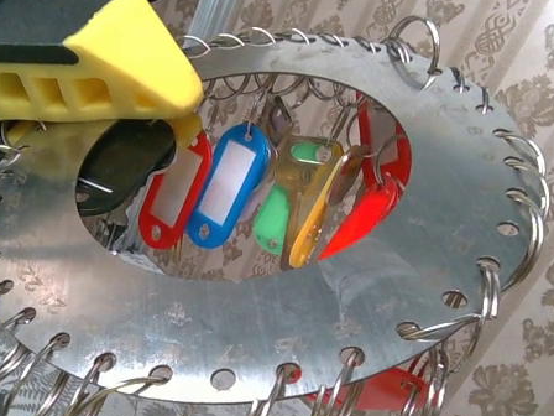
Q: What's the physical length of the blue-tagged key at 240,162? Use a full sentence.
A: The physical length of the blue-tagged key at 240,162 comes to roughly 0.041 metres.
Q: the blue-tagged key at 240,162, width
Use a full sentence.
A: Side to side, the width of the blue-tagged key at 240,162 is about 0.015 metres.
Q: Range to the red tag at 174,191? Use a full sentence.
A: Relative to the camera, the red tag at 174,191 sits at a depth of 0.153 metres.
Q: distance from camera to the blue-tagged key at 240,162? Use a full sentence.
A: The blue-tagged key at 240,162 lies at roughly 0.152 metres from the camera.
